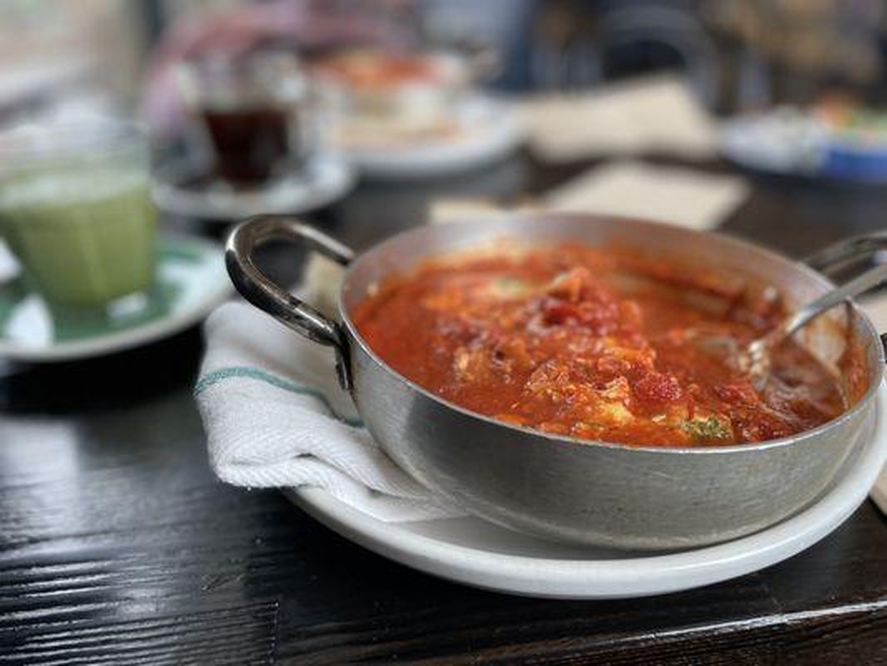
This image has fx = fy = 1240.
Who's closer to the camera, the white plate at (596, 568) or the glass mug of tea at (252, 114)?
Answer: The white plate is closer.
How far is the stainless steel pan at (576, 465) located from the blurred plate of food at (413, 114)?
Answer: Straight line: 0.507 m.
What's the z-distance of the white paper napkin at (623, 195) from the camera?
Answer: 0.753 m.
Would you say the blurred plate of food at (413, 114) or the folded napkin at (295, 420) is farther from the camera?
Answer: Looks like the blurred plate of food.
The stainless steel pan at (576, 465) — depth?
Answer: 0.404 m or so.
